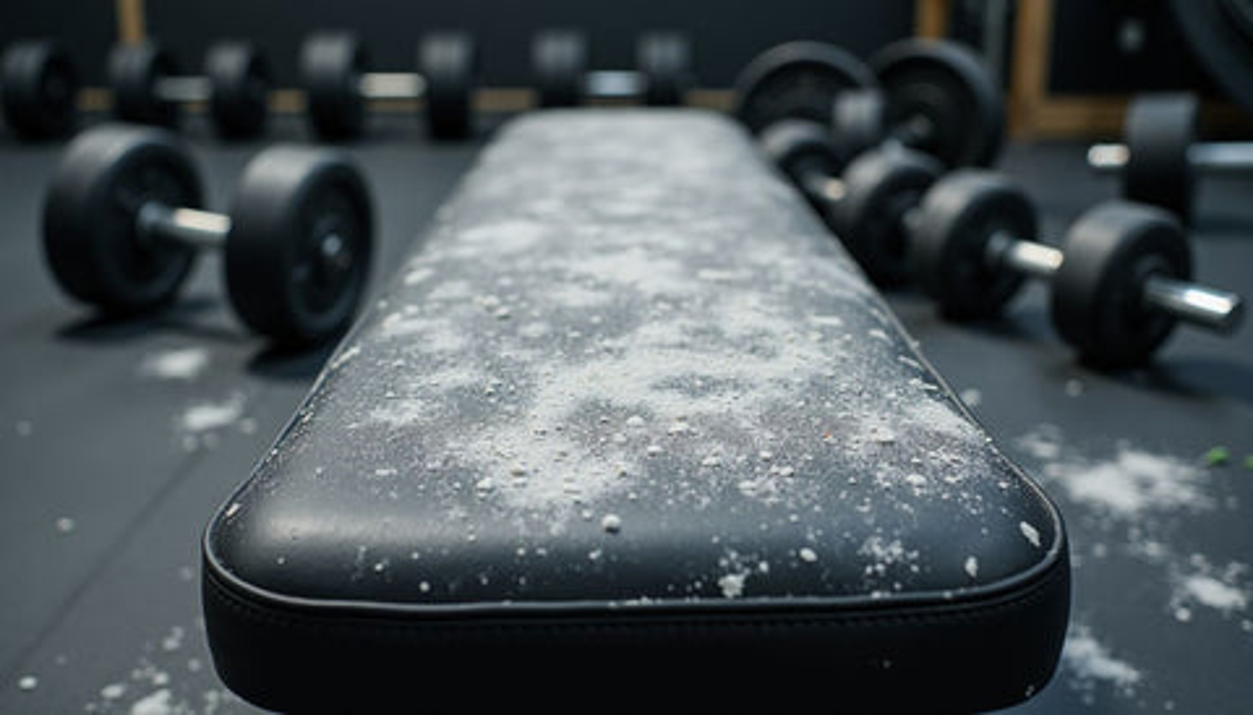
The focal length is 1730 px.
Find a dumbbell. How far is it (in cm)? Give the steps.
Location: (1082, 275)
Opposite edges: (907, 223), (1241, 317)
Size in the image = √((1241 − 907)² + (317 − 223)²) = 347 px
Actual size ≈ 33.2 cm
Depth = focal length × actual size ÷ size in the image = 1730 × 33.2 ÷ 347 = 165.5 cm
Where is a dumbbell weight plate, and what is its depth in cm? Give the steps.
Location: (298, 243)
Opposite edges: (291, 345), (306, 147)
Size in the image = √((306 − 291)² + (345 − 147)²) = 199 px
Actual size ≈ 19.5 cm
Depth = focal length × actual size ÷ size in the image = 1730 × 19.5 ÷ 199 = 169.5 cm
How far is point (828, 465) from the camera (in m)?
1.05
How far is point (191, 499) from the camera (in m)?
1.44
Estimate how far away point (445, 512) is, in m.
1.02
